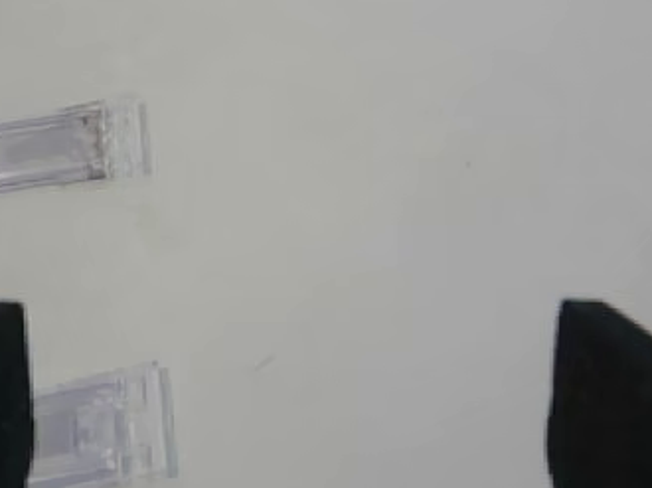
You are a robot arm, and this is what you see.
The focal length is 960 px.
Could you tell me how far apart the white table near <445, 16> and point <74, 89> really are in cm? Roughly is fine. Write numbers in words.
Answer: seventeen centimetres
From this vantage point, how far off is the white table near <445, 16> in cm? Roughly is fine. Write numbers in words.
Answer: forty-three centimetres
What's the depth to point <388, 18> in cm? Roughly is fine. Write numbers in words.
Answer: forty-three centimetres
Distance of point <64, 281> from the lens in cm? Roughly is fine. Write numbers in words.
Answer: thirty-six centimetres
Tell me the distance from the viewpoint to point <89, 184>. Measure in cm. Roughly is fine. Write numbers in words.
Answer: thirty-nine centimetres
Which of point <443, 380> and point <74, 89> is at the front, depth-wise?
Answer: point <443, 380>
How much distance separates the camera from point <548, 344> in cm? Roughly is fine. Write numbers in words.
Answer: thirty-five centimetres
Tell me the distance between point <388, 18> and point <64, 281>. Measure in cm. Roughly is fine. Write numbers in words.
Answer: nineteen centimetres
